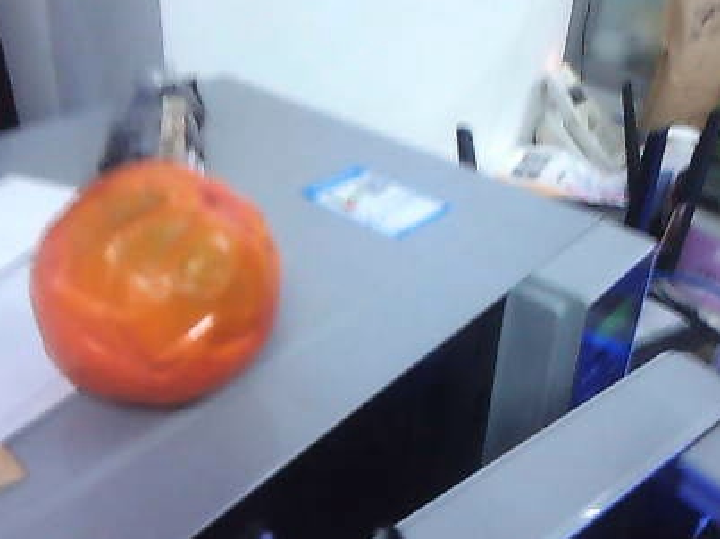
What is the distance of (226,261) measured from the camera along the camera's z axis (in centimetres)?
25.1

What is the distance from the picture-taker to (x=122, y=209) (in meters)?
0.241

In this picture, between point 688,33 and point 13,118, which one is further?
point 688,33

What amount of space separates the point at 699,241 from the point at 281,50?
43.4 cm

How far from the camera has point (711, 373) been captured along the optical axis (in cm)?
29.9

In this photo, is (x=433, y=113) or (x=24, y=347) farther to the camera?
(x=433, y=113)

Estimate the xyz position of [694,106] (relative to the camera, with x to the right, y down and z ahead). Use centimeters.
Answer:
(40.6, -19.8, 95.7)

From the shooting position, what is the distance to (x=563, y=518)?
242 millimetres

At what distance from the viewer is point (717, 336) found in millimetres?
693

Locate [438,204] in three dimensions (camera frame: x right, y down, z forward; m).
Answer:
(0.039, -0.032, 0.401)

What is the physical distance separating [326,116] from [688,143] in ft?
1.766

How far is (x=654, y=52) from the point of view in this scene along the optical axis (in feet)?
3.686

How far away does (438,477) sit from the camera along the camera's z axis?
0.379m

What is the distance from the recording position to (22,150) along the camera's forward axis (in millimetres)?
429

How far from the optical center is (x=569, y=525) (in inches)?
9.44

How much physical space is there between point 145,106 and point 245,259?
8.84 inches

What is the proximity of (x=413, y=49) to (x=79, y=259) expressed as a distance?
640mm

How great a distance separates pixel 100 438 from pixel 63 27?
0.562 metres

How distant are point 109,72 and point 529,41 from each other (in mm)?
514

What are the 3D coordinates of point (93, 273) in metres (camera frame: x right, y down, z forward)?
(-0.075, 0.001, 0.234)

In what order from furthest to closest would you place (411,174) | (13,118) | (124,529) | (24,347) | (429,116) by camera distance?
(429,116), (13,118), (411,174), (24,347), (124,529)

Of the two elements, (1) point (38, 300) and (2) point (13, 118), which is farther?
(2) point (13, 118)

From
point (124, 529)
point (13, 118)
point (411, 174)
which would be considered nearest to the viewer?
point (124, 529)
